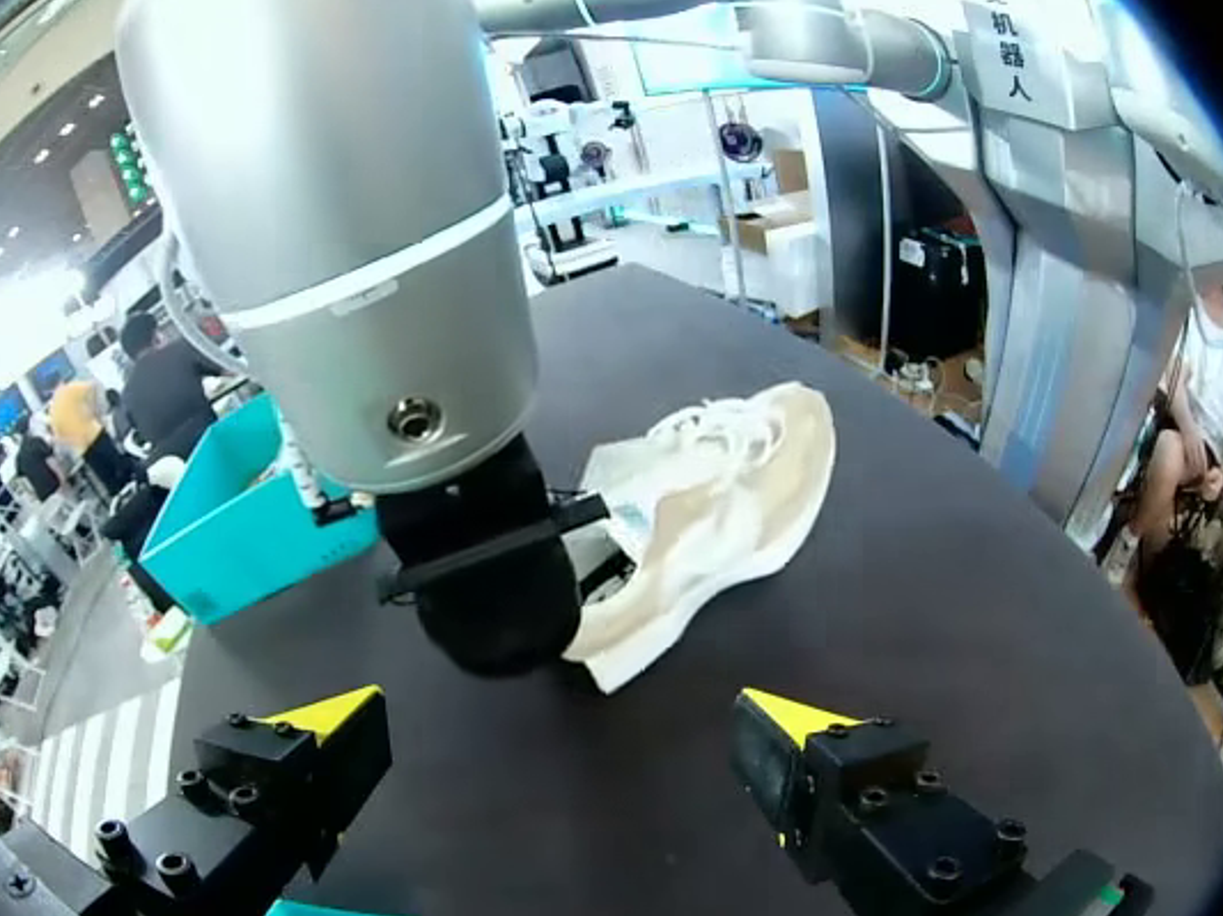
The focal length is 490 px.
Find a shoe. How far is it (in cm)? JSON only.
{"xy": [719, 515], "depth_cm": 29.9}
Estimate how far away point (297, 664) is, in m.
0.44
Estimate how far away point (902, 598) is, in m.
0.32
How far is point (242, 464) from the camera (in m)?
0.76
